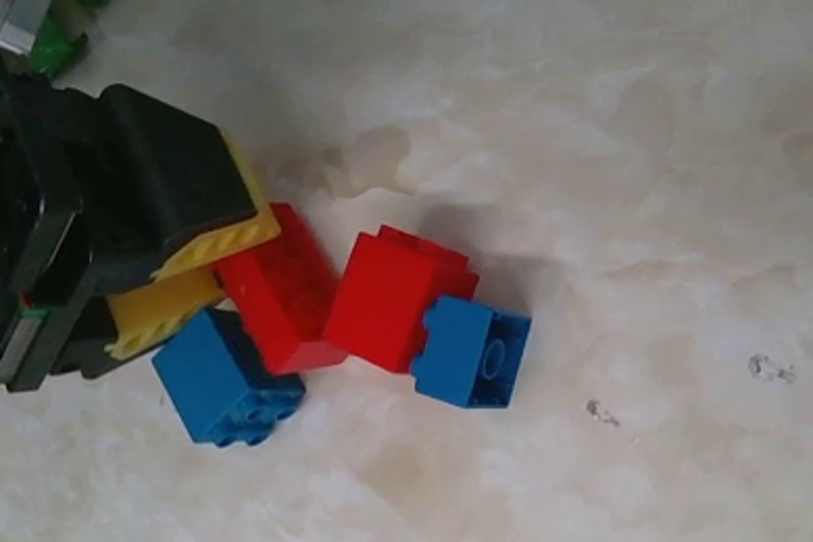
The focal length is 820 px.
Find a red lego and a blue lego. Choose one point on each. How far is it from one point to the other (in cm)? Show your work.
Red lego: pixel (399, 272), depth ≈ 26.0 cm
Blue lego: pixel (228, 397), depth ≈ 28.3 cm
Difference in the image plane ≈ 7.5 cm
Depth difference = 28.3 - 26.0 = 2.3 cm
Straight-line distance = √(difference in the image plane² + depth difference²) = √(7.5² + 2.3²) = 7.8 cm
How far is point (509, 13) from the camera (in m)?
0.288
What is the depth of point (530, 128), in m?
0.281
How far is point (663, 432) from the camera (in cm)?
25.3
